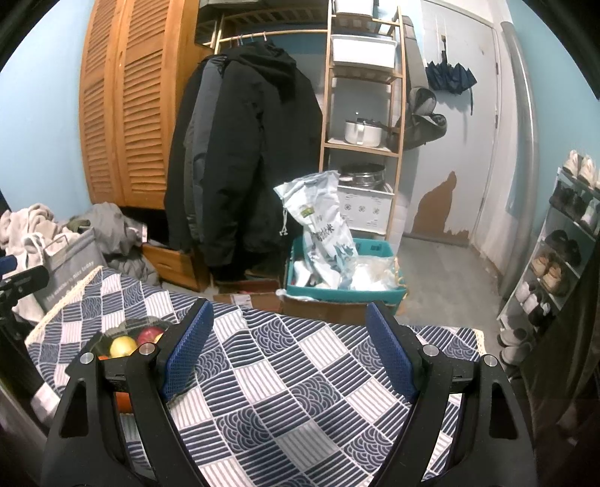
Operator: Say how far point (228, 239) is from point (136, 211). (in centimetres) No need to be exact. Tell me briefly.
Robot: Roughly 68 cm in a straight line.
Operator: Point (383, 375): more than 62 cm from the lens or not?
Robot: No.
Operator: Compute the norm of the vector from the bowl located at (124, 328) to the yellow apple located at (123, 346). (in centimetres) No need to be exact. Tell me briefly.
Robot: Estimated: 10 cm.
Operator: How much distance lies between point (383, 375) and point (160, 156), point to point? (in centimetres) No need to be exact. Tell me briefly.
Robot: Around 98 cm.
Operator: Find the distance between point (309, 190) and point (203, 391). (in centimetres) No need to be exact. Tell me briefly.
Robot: Around 57 cm, point to point.
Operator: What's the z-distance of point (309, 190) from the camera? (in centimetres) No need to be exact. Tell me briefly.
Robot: Somewhere near 66 cm.
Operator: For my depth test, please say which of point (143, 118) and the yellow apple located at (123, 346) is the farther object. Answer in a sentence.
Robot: Point (143, 118) is further away.
